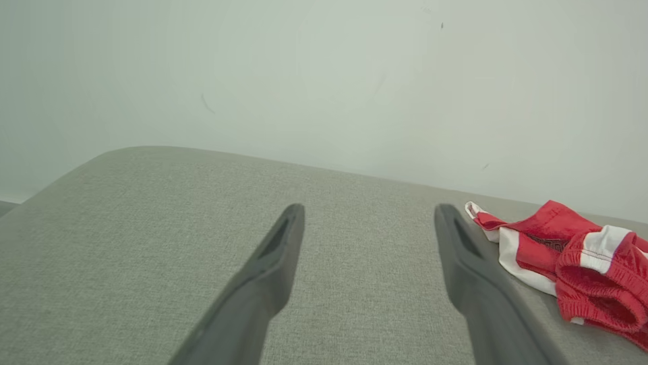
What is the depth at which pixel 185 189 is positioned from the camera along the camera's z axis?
38.7 cm

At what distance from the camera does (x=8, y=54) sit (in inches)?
23.66

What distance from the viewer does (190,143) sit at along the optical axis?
2.172 feet

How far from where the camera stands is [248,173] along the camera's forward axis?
43.8 centimetres

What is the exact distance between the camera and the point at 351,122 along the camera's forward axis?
626 mm

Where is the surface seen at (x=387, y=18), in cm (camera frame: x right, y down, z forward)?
(10.5, -27.8, 54.3)

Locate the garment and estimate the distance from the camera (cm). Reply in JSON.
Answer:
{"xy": [608, 270], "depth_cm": 25.2}

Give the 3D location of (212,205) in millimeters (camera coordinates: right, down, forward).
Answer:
(-118, 24, 364)

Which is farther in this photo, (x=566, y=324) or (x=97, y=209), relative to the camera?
(x=97, y=209)

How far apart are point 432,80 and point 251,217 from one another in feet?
1.38

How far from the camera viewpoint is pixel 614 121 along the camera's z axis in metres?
0.59

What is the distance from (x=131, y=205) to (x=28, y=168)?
52.7 centimetres

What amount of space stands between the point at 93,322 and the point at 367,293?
196mm

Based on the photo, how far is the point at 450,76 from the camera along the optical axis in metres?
0.58

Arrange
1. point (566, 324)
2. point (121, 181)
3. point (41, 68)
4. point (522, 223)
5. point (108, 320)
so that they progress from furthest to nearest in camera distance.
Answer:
point (41, 68), point (121, 181), point (522, 223), point (566, 324), point (108, 320)

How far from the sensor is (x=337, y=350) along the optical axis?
0.762ft

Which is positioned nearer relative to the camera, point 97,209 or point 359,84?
point 97,209

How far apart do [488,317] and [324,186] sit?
14.69 inches
